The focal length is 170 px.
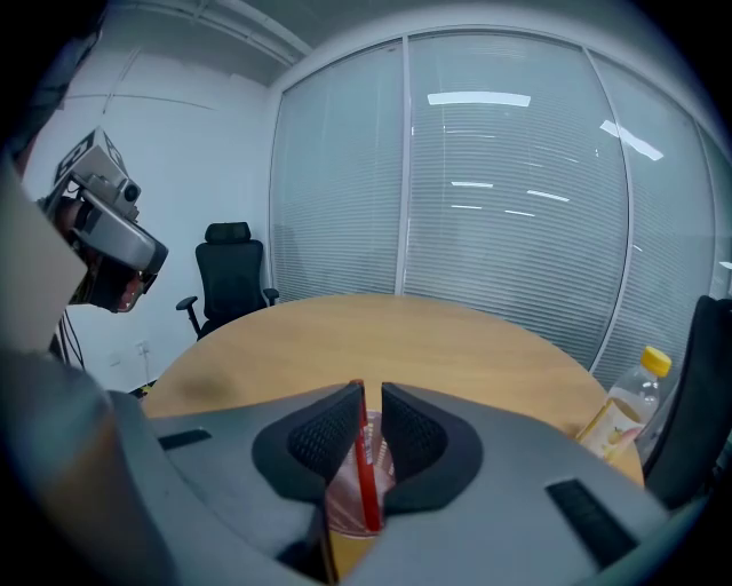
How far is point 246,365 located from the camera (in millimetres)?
278

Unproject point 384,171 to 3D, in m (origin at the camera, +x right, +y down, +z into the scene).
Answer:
(0.080, -0.614, 0.743)

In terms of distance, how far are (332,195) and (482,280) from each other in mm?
901

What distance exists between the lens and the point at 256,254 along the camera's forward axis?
3.892 ft

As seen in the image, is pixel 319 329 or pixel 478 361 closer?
pixel 478 361

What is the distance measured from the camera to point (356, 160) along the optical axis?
2.585 ft

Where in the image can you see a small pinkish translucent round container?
(345, 496)

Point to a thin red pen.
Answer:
(364,464)

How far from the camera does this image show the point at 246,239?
3.741 feet

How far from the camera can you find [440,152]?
0.61 metres

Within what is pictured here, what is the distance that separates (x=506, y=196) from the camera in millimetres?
536

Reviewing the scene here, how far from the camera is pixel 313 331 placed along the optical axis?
436 mm

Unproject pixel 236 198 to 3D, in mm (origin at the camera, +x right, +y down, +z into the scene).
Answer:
(-1056, -775, 1072)

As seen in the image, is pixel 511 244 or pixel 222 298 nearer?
pixel 511 244

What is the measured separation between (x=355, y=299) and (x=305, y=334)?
333 millimetres

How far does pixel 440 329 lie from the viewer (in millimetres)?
472

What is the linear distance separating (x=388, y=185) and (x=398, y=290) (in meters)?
0.52

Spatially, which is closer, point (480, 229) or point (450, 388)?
point (450, 388)

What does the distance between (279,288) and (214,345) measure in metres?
1.08
